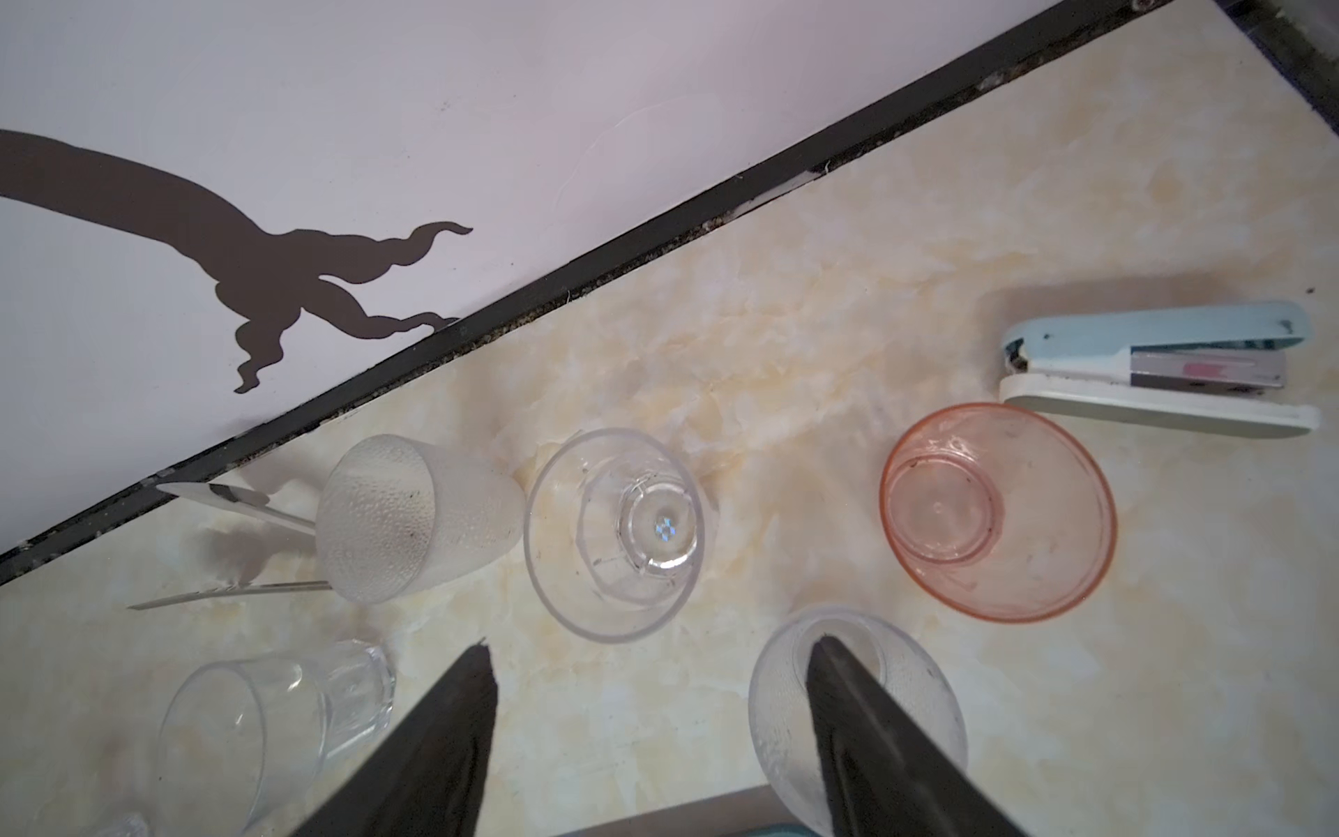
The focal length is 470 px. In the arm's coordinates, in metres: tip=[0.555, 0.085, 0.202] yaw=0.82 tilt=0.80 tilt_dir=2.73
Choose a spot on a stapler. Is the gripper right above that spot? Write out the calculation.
Stapler: pixel (1159, 370)
Where the gripper would land: (761, 594)
Offset right in the image ≈ 0.182 m
Offset up in the image ≈ 0.094 m
Image right, in the arm's axes = (cos(yaw), sin(yaw)) = (cos(0.82), sin(0.82)) = (0.682, 0.731)
Image up, in the arm's axes = (-sin(yaw), cos(yaw)) = (-0.731, 0.682)
Move = offset right × image right + offset up × image up = 0.182 × (0.682, 0.731) + 0.094 × (-0.731, 0.682) = (0.055, 0.197) m
Target = tip + move = (0.555, 0.085) + (0.055, 0.197) = (0.610, 0.282) m
Length of the move = √(0.055² + 0.197²) = 0.205 m
Lined up (within 0.02 m)? 0.205 ≥ 0.02, so no
